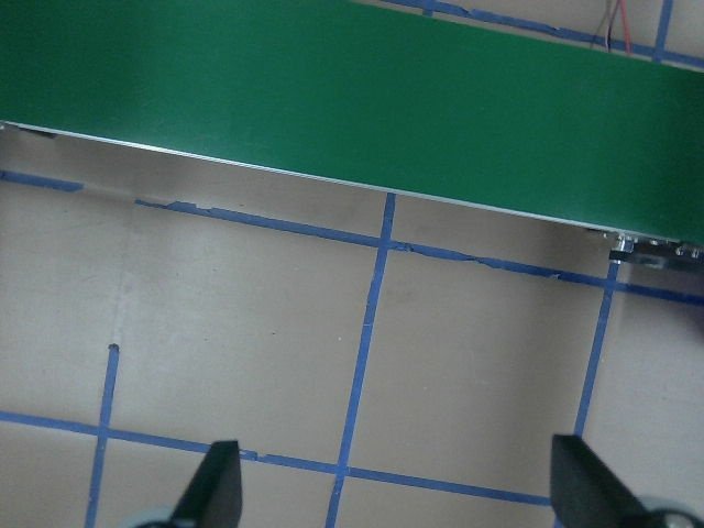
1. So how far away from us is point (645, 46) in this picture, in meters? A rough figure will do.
0.50 m or so.
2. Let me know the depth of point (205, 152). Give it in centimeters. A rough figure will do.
43 cm, roughly.
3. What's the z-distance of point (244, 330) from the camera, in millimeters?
That's 509 mm.
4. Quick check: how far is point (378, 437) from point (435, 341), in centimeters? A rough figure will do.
About 11 cm apart.
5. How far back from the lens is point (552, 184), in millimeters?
Somewhere near 438 mm.
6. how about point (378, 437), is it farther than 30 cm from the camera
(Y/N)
Y
